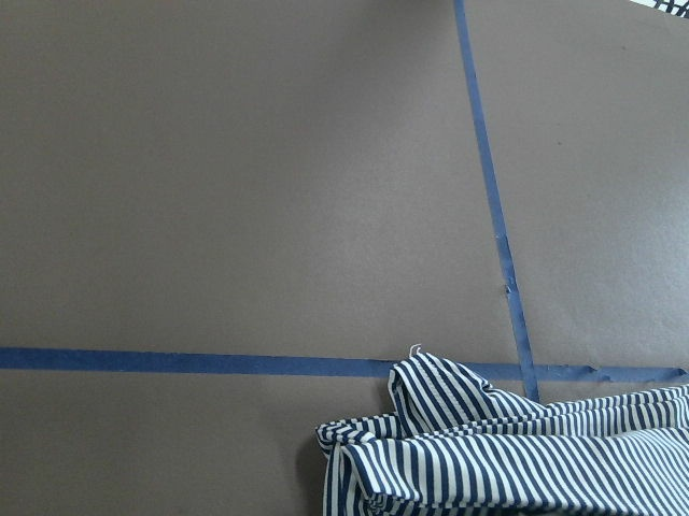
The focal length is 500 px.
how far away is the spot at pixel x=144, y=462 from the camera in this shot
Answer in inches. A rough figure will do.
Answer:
9 in.
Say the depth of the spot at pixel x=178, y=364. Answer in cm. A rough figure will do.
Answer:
It's about 25 cm away.
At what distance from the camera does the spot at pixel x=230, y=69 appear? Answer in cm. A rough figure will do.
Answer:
Roughly 34 cm.
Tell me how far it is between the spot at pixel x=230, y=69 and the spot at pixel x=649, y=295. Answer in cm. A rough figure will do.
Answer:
34 cm or so.
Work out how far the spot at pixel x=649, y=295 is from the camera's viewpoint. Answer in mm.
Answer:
Depth: 366 mm.
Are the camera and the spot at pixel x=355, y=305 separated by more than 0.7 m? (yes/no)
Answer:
No
